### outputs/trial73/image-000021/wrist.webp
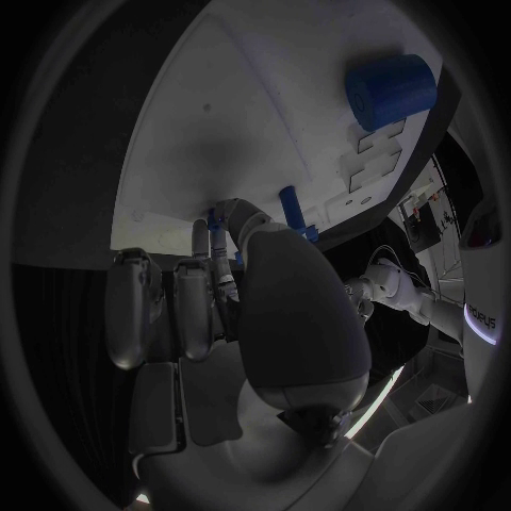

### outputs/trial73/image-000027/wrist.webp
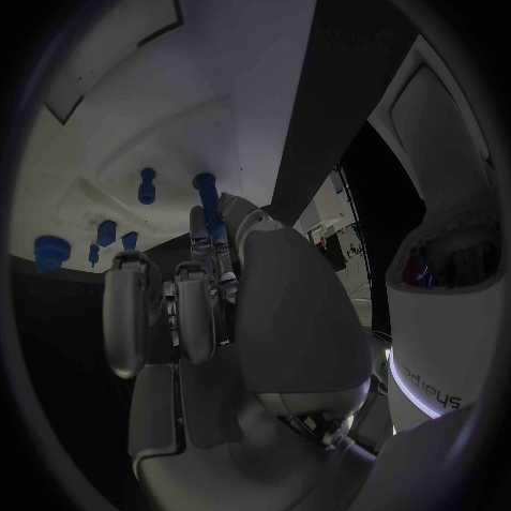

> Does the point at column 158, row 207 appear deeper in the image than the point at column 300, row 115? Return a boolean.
True
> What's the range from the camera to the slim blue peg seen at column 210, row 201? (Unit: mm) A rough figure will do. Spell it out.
One hundred twenty-five millimetres
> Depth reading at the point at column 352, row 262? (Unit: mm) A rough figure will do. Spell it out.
Two thousand nine hundred ninety millimetres
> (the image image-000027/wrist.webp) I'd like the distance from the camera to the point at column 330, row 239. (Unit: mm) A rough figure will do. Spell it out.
One thousand six hundred forty-two millimetres
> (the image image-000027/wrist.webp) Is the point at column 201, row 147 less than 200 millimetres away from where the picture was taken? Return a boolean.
True
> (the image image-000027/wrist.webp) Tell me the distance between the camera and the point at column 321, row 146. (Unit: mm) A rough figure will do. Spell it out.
One hundred thirty-nine millimetres
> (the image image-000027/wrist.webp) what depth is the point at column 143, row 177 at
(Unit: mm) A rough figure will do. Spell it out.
Eighty-six millimetres
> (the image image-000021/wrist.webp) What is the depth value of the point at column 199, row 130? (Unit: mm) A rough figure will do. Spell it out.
Sixty millimetres
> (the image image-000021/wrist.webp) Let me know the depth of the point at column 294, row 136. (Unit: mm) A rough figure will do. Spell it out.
Ninety-two millimetres
